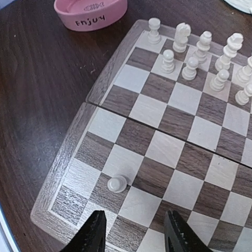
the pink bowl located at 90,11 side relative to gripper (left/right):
left
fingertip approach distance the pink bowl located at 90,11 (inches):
7.8
